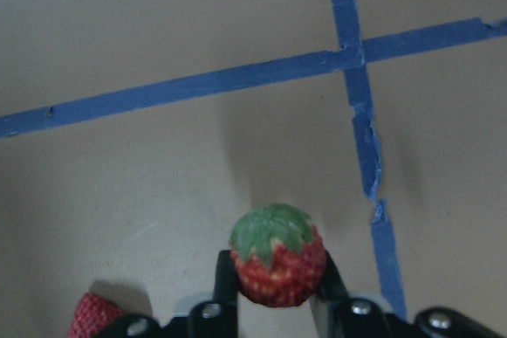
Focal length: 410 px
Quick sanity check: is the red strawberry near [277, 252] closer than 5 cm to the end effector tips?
yep

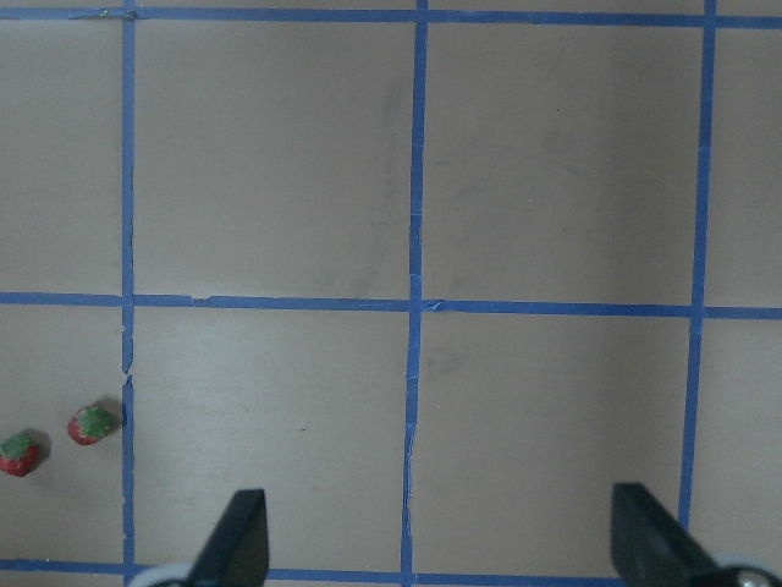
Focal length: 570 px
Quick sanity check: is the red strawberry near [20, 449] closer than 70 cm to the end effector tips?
yep

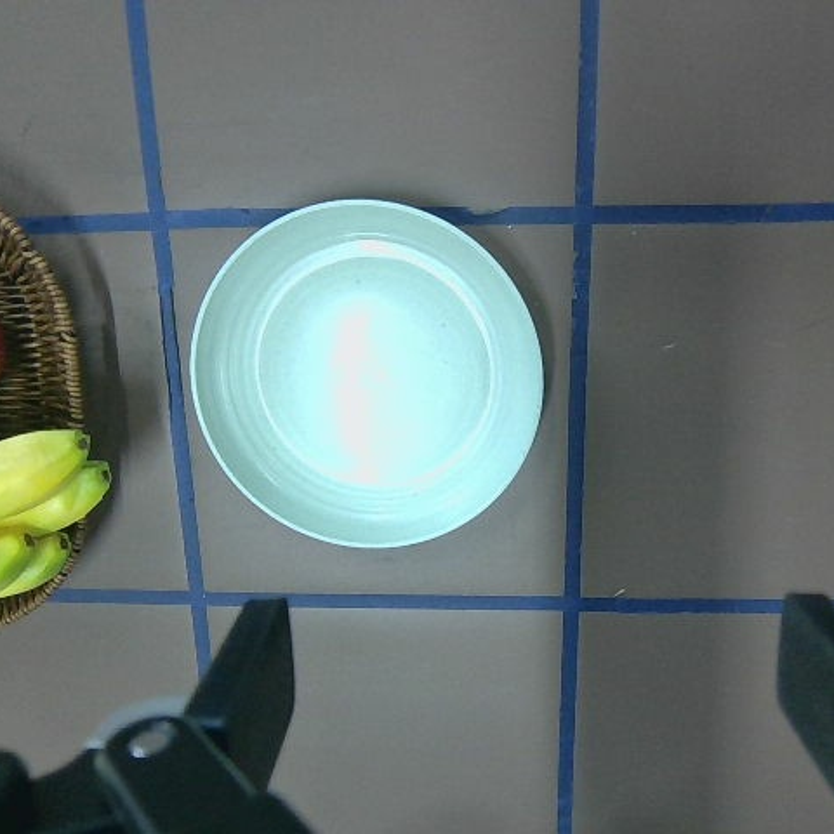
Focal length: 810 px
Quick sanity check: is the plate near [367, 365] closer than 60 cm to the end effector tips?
yep

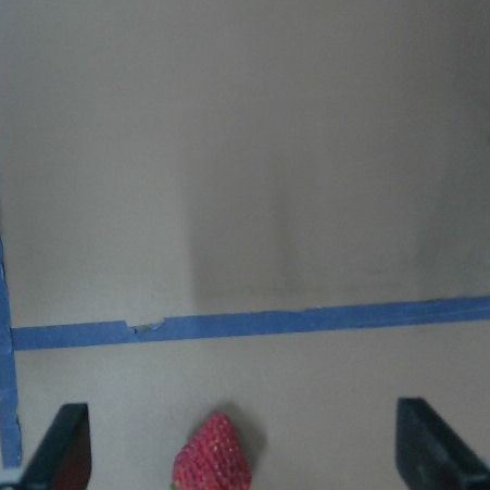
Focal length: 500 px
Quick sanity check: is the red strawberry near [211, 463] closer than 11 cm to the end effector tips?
yep

